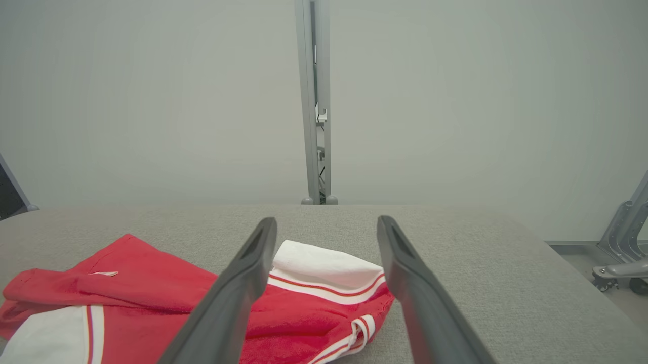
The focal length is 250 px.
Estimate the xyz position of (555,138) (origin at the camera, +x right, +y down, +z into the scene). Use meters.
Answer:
(0.634, -0.174, 0.658)

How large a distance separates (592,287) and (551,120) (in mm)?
546

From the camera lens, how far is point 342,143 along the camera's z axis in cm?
70.8

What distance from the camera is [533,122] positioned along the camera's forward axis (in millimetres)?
644

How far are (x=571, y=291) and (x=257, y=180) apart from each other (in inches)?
27.81

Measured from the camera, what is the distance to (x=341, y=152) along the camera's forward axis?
72.2 centimetres

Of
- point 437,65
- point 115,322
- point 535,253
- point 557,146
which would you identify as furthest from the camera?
point 557,146

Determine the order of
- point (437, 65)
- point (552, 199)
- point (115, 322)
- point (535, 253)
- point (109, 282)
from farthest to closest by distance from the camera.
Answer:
point (552, 199)
point (437, 65)
point (535, 253)
point (109, 282)
point (115, 322)

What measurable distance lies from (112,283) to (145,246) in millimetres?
107

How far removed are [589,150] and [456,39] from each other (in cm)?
50.1

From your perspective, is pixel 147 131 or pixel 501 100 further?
pixel 147 131

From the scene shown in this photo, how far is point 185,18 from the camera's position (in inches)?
22.43

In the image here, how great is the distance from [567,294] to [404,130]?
1.659 ft

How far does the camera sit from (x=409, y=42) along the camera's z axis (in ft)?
1.90

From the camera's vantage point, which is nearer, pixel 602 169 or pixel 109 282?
pixel 109 282

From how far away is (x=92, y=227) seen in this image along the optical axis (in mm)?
420

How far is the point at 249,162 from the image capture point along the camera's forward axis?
73.1cm

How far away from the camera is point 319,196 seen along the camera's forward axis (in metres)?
0.80

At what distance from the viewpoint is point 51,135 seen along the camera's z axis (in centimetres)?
70.2

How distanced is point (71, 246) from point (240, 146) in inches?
17.17

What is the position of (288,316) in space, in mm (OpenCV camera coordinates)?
(-30, 99, 218)

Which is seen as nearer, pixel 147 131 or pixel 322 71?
pixel 322 71

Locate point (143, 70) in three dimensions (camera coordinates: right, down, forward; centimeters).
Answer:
(-45.7, -33.8, 62.2)
